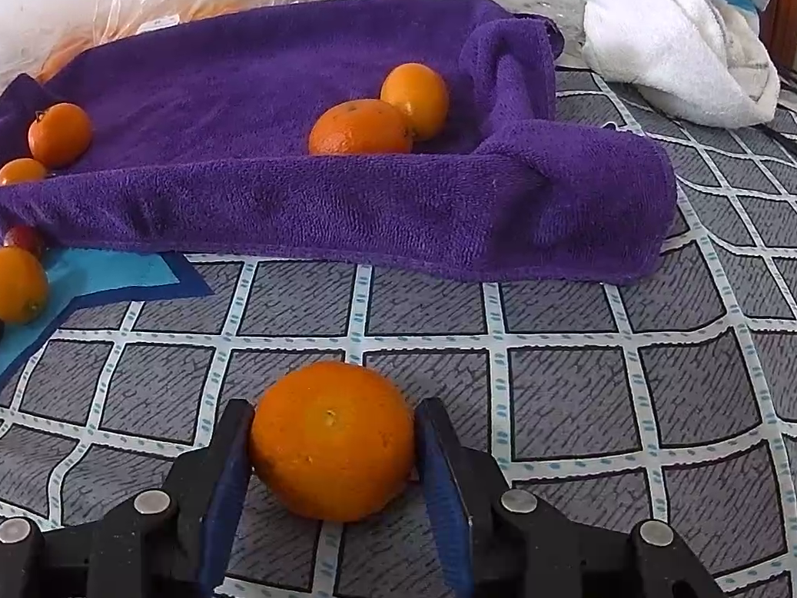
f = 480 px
(1) If the image is split into two equal columns numbered 0 and 1 from the left, which holds the purple towel-lined tray @ (203,114), column 0 or column 1?
Solution: Column 0
(2) Scanning the photo from its right edge to its left, does the centre come after or before the white cloth @ (660,27)?
Solution: After
